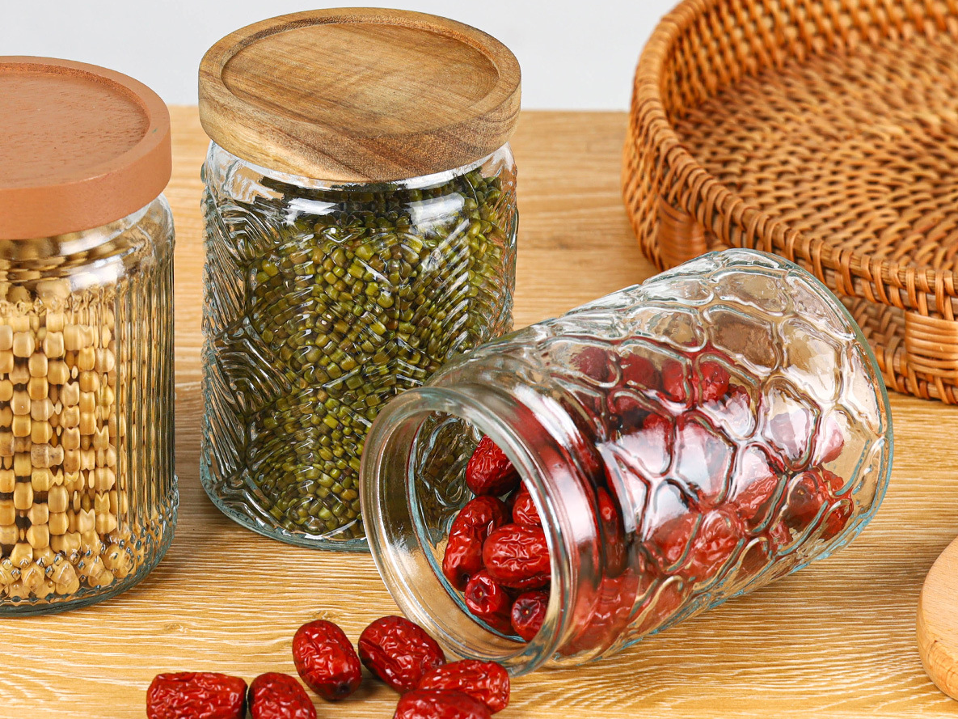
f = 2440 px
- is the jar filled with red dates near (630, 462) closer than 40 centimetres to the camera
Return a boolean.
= false
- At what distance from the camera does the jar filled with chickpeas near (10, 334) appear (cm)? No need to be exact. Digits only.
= 69
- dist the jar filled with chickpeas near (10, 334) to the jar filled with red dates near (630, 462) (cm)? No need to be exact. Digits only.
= 18
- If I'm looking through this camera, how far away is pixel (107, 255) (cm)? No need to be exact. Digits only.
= 71
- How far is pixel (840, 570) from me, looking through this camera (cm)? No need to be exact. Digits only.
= 78
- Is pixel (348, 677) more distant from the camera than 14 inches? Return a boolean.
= true
